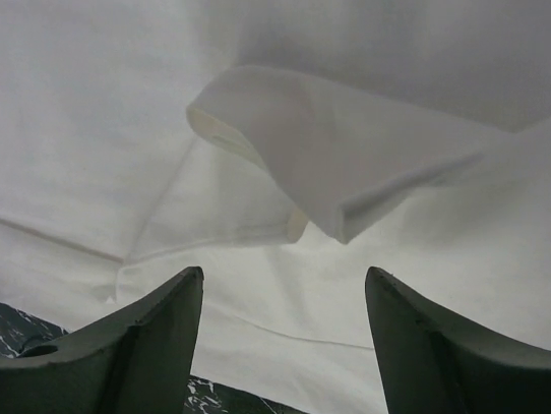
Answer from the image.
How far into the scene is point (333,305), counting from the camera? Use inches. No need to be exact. 8
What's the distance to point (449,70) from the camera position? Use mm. 124
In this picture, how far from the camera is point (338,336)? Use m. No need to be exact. 0.22
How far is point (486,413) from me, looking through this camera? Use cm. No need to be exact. 6
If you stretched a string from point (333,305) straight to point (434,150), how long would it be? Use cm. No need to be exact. 10
